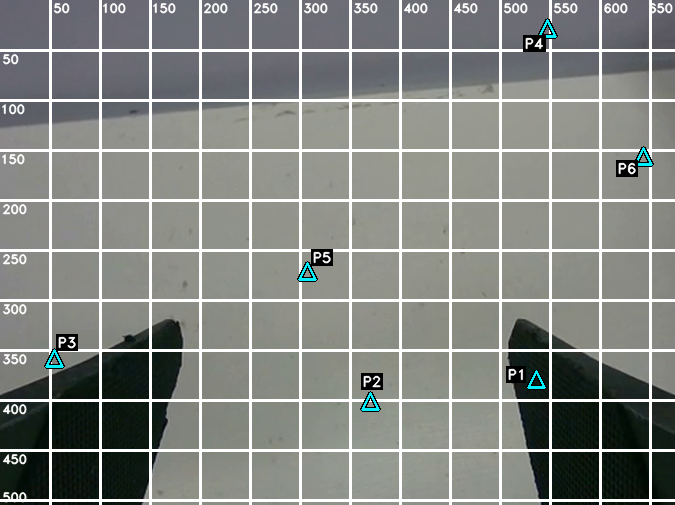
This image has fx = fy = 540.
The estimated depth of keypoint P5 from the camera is 49.5 centimetres.
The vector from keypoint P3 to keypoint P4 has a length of 58.6 centimetres.
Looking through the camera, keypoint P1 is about 12.5 centimetres away.
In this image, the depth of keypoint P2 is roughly 43.9 centimetres.
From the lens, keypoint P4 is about 58.6 centimetres away.
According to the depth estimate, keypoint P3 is 45.2 centimetres from the camera.
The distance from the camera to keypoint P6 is 56.8 centimetres.
